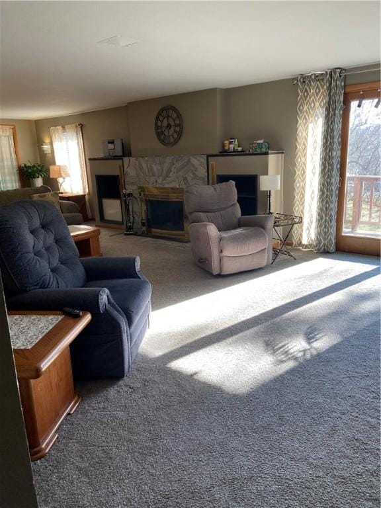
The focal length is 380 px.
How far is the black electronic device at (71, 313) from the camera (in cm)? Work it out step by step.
Opposite edges: (62, 310), (81, 315)
Actual size ≈ 11.2 cm
Size in the image = √((81 - 62)² + (315 - 310)²) = 20 px
Depth = focal length · actual size / size in the image = 380 · 11.2 / 20 = 212.8 cm
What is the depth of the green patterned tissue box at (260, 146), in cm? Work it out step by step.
Opposite edges: (249, 146), (268, 146)
Actual size ≈ 27.8 cm
Size in the image = 268 - 249 = 19 px
Depth = focal length · actual size / size in the image = 380 · 27.8 / 19 = 556.0 cm
